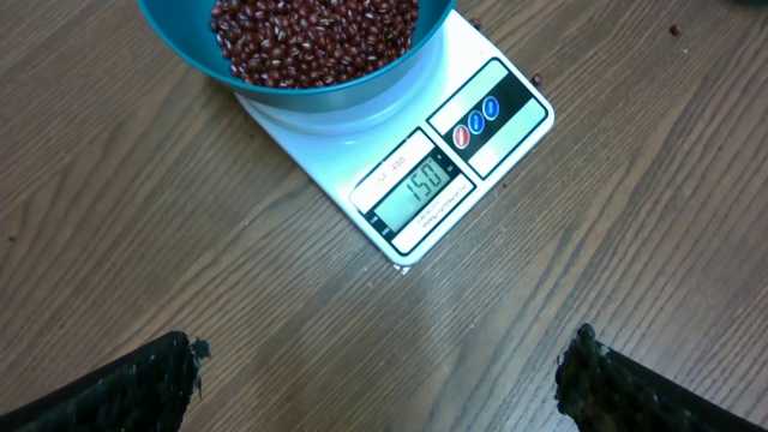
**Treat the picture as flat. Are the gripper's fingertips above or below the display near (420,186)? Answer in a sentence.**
The gripper's fingertips appear below the display near (420,186) in the picture.

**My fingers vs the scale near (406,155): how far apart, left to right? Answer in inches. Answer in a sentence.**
The TCP must translate sideways to align with the scale near (406,155), by 0.5 in right.

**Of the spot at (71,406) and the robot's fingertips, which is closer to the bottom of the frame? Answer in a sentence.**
The spot at (71,406) is nearer the bottom of the frame than the robot's fingertips.

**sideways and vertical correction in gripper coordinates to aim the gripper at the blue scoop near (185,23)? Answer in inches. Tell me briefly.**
Go 4.2 in left and 2.9 in up.

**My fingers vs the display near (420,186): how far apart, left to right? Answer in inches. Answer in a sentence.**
The TCP must translate sideways to align with the display near (420,186), by 0.9 in right.

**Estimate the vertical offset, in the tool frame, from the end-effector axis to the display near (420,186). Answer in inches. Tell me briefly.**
Move the gripper 0.9 in down.

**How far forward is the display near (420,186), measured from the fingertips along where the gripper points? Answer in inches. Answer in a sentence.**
Moving straight along its axis, the tool tip reaches the level of the display near (420,186) after 6.6 in.

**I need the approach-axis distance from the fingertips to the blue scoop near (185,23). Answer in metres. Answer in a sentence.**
The along-axis distance from the fingertips to the blue scoop near (185,23) works out to 0.162 m.

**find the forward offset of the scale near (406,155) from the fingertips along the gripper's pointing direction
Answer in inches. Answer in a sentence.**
The axial distance from the jaws to the scale near (406,155) is 6.9 in.

